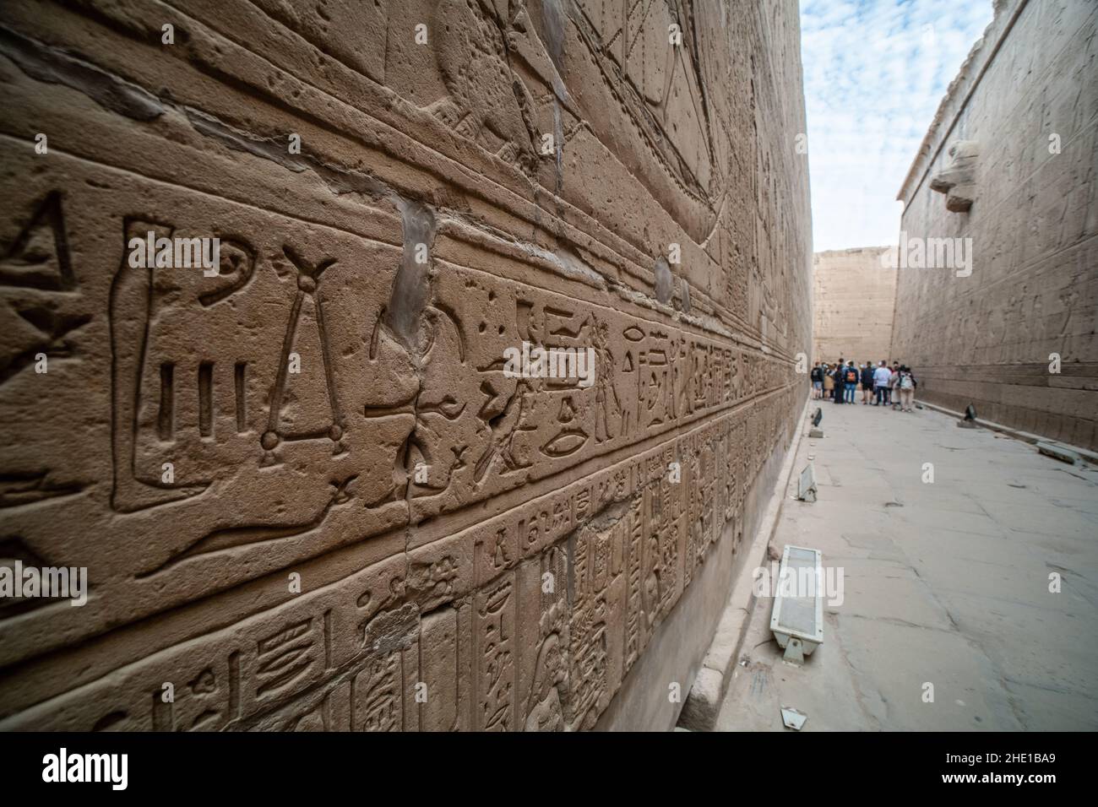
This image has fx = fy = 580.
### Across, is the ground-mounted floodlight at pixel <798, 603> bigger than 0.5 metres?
No.

